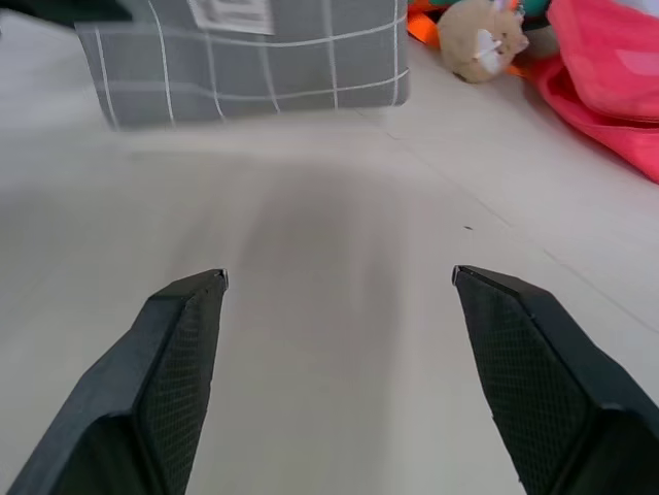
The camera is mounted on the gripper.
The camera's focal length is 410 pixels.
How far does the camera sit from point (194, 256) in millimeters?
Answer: 221
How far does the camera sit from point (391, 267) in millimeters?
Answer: 222
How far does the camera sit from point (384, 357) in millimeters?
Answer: 176
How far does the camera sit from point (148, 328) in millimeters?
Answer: 68
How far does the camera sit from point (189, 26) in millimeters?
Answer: 235
